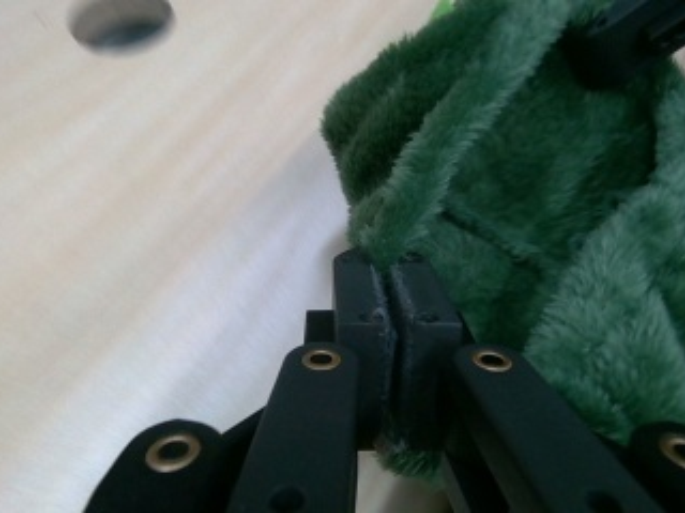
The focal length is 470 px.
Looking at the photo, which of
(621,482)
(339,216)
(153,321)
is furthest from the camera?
(339,216)

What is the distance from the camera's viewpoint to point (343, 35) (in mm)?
231

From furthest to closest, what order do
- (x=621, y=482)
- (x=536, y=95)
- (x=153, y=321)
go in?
(x=153, y=321), (x=536, y=95), (x=621, y=482)

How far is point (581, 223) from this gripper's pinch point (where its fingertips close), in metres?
0.06

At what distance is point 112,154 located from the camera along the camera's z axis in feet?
0.62

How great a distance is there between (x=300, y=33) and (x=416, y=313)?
196 millimetres

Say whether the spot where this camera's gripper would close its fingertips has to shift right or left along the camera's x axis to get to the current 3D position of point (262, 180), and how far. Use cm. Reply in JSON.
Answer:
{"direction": "left", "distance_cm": 4.1}

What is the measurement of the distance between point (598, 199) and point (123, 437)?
0.16 meters

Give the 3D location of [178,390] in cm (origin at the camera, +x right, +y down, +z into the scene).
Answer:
(-5.3, 4.3, 14.8)

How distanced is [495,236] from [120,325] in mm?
125

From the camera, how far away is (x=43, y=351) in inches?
5.97

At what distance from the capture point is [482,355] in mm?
72

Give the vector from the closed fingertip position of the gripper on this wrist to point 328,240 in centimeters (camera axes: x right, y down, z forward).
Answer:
(-1.3, -1.4, 6.3)

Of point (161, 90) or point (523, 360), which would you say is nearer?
point (523, 360)

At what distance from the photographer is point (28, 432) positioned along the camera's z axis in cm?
14.0

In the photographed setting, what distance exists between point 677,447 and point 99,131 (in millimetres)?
214

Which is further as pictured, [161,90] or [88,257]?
[161,90]

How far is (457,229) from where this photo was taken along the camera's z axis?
128 mm

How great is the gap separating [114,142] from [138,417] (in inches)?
4.51

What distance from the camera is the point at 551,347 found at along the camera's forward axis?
0.328ft

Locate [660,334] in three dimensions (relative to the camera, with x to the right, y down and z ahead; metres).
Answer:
(0.067, 0.016, 0.098)

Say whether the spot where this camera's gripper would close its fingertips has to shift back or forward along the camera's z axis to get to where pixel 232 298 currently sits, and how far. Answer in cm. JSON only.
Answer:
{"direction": "forward", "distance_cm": 5.0}

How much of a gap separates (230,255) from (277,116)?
0.07 meters

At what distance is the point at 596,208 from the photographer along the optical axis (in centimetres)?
13.0

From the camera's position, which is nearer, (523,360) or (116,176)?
(523,360)

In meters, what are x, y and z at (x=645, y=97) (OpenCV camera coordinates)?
(0.088, -0.046, 0.135)

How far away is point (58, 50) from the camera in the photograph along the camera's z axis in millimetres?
217
